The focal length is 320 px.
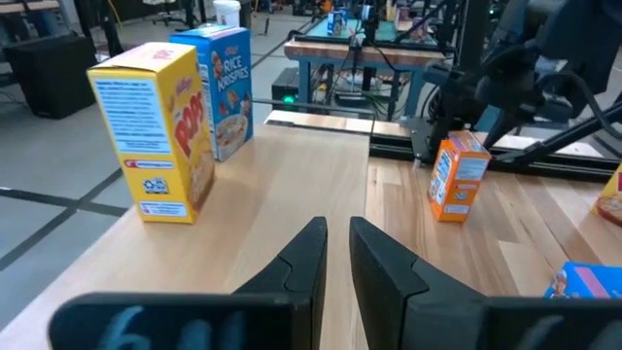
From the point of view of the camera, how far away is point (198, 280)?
0.207 metres

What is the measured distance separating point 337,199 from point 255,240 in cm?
8.6

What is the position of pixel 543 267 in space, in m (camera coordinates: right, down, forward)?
(0.309, 0.120, 0.417)

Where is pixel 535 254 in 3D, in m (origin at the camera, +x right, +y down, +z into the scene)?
(0.312, 0.107, 0.439)

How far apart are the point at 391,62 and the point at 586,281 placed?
144.6cm

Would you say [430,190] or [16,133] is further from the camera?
[16,133]

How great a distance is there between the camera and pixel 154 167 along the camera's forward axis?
0.221 metres

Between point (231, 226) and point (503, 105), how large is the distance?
0.336 metres

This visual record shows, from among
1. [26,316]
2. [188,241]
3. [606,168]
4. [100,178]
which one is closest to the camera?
[26,316]

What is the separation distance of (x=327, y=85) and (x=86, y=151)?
1.932 metres

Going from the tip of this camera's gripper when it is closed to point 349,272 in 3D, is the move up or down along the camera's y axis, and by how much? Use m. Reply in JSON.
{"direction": "down", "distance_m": 0.046}

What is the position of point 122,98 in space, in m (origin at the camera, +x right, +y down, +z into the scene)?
(-0.117, -0.049, 0.192)

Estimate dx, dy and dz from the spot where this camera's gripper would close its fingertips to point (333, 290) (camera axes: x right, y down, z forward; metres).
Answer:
(0.003, 0.054, 0.096)

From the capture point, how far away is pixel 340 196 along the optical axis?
290 millimetres

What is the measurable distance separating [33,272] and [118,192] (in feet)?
1.968

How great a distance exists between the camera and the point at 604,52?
0.306 meters

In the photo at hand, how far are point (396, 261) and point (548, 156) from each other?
2.399 feet

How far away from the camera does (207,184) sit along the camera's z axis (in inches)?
10.96

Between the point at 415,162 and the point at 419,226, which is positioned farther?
the point at 415,162

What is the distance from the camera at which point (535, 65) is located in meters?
0.362

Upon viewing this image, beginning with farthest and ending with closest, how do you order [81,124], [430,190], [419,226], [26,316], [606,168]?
1. [81,124]
2. [606,168]
3. [430,190]
4. [419,226]
5. [26,316]

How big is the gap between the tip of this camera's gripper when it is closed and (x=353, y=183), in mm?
202

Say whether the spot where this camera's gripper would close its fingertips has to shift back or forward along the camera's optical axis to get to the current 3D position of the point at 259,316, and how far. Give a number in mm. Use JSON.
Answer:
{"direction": "back", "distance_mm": 75}

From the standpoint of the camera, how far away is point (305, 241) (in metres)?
0.083

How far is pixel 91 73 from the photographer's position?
0.183m

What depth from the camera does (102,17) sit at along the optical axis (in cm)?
350.7

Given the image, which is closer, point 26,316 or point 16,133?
point 26,316
